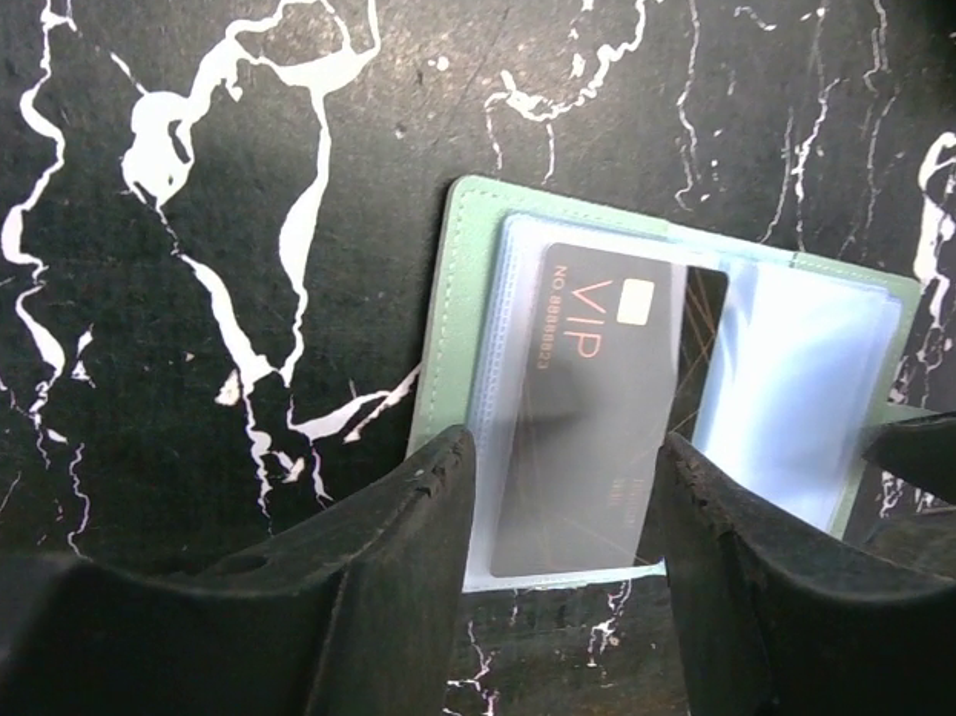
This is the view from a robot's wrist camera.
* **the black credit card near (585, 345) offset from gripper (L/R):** right: 0.2 inches
